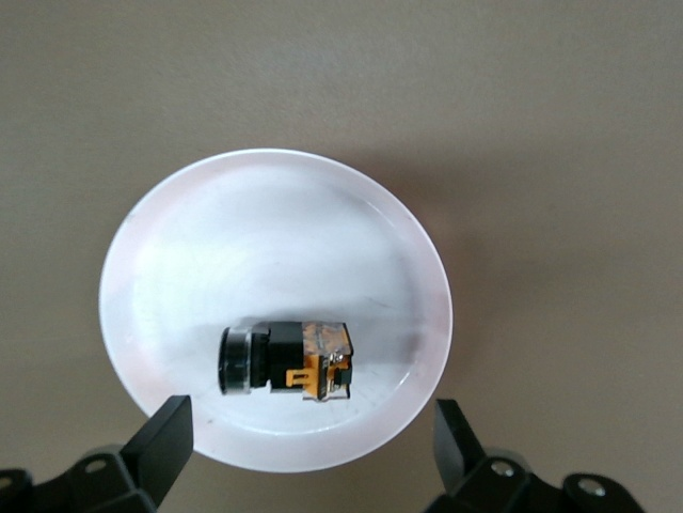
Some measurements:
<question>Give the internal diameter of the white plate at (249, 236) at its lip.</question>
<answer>0.178 meters</answer>
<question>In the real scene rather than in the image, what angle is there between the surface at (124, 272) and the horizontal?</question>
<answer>54 degrees</answer>
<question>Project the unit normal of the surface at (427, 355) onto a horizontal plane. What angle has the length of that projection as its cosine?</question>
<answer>39 degrees</answer>
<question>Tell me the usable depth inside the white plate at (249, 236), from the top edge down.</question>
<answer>0.019 meters</answer>
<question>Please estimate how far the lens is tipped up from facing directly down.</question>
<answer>16 degrees</answer>
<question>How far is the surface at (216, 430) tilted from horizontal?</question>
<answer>40 degrees</answer>
